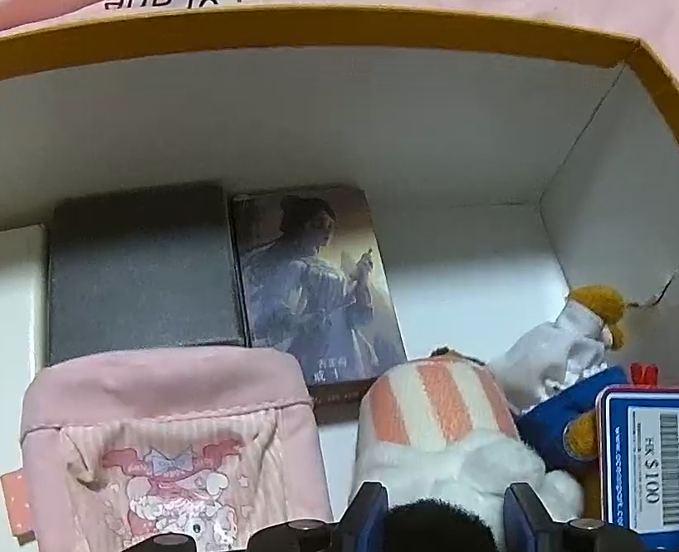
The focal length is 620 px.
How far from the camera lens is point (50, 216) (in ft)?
0.75

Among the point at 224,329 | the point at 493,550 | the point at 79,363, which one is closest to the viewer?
the point at 493,550

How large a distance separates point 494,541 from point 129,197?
0.592ft

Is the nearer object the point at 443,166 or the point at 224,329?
the point at 224,329

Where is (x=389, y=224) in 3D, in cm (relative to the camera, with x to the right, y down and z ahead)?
(2.2, -2.3, 27.8)

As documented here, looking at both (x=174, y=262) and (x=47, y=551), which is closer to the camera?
(x=47, y=551)

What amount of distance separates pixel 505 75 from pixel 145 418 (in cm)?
17.1

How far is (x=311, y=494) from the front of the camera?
6.43 inches

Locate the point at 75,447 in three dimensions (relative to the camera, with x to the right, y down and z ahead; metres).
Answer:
(-0.073, 0.043, 0.153)

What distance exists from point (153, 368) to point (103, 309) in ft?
0.16

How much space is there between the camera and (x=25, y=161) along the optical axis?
20.2cm

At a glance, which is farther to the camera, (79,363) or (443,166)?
(443,166)

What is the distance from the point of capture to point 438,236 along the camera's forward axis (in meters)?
0.28

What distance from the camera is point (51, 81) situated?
7.02 inches

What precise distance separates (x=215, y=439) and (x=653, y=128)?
0.19 meters

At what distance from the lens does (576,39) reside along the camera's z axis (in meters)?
0.21

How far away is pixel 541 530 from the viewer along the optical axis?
101 millimetres

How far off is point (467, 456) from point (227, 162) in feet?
0.48

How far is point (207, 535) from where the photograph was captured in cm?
15.2

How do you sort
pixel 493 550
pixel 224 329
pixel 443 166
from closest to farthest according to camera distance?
pixel 493 550, pixel 224 329, pixel 443 166

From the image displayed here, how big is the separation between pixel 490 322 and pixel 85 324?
0.539 feet

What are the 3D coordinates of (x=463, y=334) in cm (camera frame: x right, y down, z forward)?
(5.2, 2.5, 25.6)

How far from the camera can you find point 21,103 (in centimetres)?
18.1
